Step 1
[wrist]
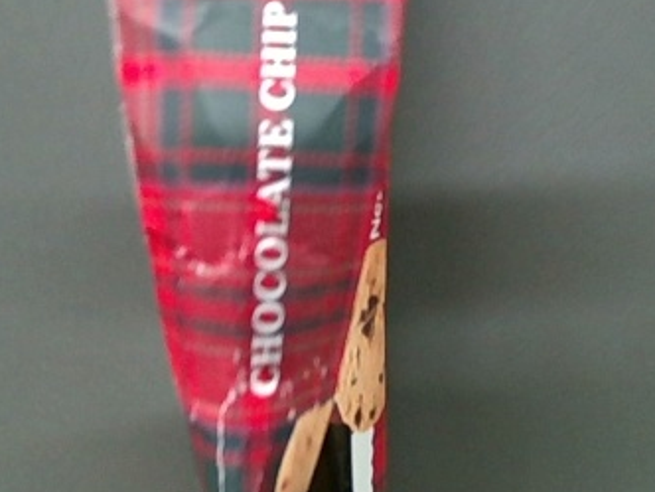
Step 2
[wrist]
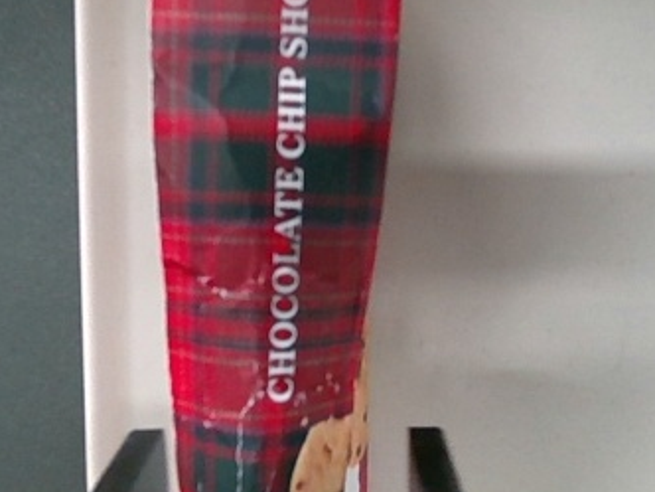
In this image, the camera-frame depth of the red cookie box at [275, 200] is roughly thirteen centimetres.
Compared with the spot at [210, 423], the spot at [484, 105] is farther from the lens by seven centimetres.
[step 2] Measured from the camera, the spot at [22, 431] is twenty-one centimetres away.
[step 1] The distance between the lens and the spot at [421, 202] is nineteen centimetres.
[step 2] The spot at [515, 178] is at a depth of twenty centimetres.
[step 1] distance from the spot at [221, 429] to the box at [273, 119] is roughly four centimetres
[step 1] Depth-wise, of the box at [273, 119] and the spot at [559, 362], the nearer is the box at [273, 119].
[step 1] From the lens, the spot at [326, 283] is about ten centimetres away.
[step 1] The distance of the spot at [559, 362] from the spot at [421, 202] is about six centimetres.
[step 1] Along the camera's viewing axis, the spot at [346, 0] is eight centimetres out.
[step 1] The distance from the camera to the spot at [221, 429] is ten centimetres.
